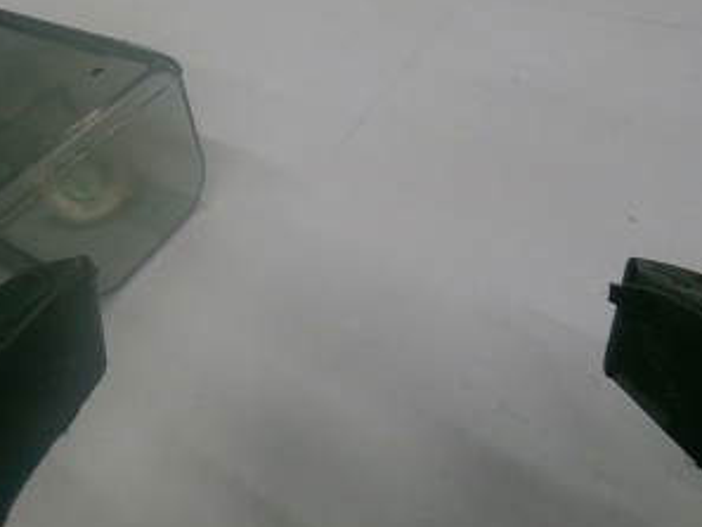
Q: Distance of the surface at column 176, row 230 from the lens? Reply in plain English.
A: It's 16 cm away.
Q: I'm wondering how far the surface at column 343, row 83 is from the surface at column 481, row 95. Reply in plain English.
A: They're about 5 cm apart.
Q: Tell me how far into the scene the surface at column 502, row 372 sits, measured from the camera. Reply in plain English.
A: It's roughly 13 cm from the lens.
